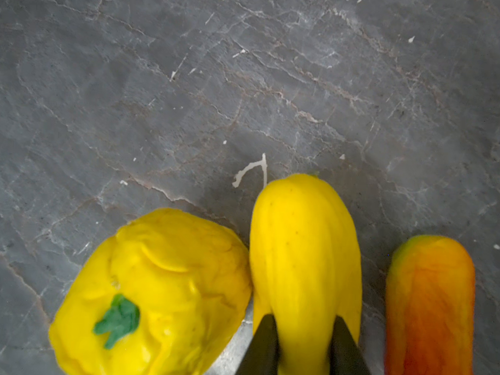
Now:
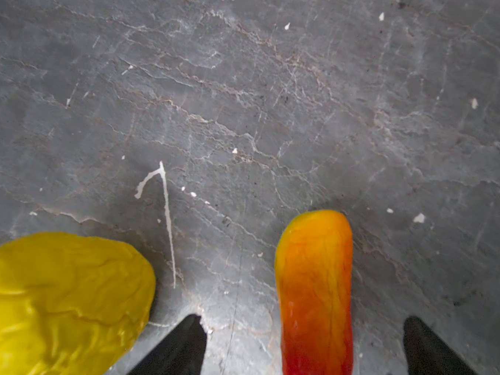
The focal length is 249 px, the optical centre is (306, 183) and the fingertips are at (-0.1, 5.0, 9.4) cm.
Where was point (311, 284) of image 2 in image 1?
[442, 314]
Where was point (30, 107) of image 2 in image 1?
[133, 73]
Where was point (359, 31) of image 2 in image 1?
[485, 58]
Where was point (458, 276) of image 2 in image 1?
out of view
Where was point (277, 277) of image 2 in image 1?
[399, 299]
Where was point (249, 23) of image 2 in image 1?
[372, 28]
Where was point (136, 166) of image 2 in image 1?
[237, 153]
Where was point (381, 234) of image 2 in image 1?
[485, 269]
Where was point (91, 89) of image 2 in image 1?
[198, 66]
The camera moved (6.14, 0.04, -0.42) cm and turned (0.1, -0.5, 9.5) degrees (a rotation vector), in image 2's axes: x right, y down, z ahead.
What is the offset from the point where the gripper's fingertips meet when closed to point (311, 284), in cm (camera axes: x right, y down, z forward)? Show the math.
In image 1: (442, 314)
Lens distortion: small
Corrected for the turn = (442, 314) rotated by (-0.1, 0.5, -9.5) degrees = (465, 291)
Disparity in x = 465 − 311 = 154 px
Pixels from centre = 465 − 306 = 159 px
Depth = (focal length × move right − pixels from centre × move ahead) / disparity = (249 × 6.14 − 159 × (-0.42)) / 154 = (1528.86 − (-66.78)) / 154 = 1595.64 / 154 = 10.4 cm
Right of the camera ≈ 0.2 cm
Down from the camera ≈ 4.0 cm
From the fingertips = (right, down, depth) − fingertips = (0.2, 4.0, 10.4) − (-0.1, 5.0, 9.4) = (0.3, -1.0, 1.0) cm
Between the fingers? maybe
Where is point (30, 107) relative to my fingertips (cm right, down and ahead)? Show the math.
In image 1: (133, 73)
Lens distortion: small
Corrected for the turn = (133, 73) rotated by (-0.1, 0.5, -9.5) degrees = (121, 104)
Disparity in x = 121 − 30 = 91 px
Pixels from centre = 121 − 306 = -185 px
Depth = (focal length × move right − pixels from centre × move ahead) / disparity = (249 × 6.14 − (-185) × (-0.42)) / 91 = (1528.86 − 77.7) / 91 = 1451.16 / 91 = 15.9 cm
Right of the camera ≈ -17.7 cm
Down from the camera ≈ -4.6 cm
From the fingertips = (right, down, depth) − fingertips = (-17.7, -4.6, 15.9) − (-0.1, 5.0, 9.4) = (-17.6, -9.6, 6.5) cm
Between the fingers? no
